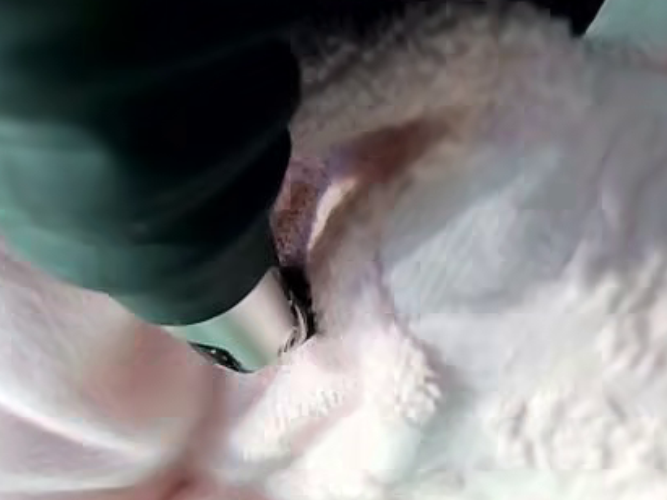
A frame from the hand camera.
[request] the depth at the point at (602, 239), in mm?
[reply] ~96 millimeters
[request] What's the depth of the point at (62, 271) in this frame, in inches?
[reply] ~2.8 inches
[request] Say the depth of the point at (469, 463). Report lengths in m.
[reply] ~0.110 meters
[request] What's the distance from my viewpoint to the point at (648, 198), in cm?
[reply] ~9.6 centimeters
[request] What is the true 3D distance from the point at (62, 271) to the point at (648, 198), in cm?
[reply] ~10.1 centimeters
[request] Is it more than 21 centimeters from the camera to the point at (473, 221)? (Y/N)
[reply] N
